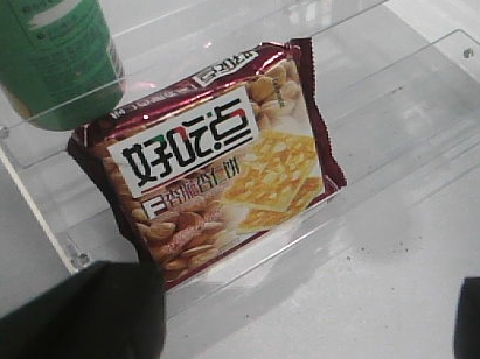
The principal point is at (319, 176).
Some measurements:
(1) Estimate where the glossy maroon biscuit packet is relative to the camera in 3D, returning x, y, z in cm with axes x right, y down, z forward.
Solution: (-5.8, -1.2, 32.8)
